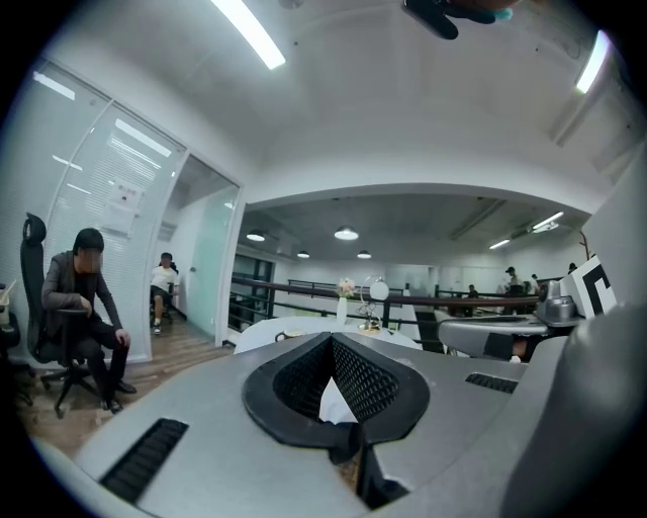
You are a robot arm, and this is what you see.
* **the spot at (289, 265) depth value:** 695 cm
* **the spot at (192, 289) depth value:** 192 cm
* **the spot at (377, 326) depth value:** 98 cm
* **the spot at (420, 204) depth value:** 350 cm
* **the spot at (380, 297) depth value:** 97 cm
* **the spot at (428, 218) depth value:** 403 cm
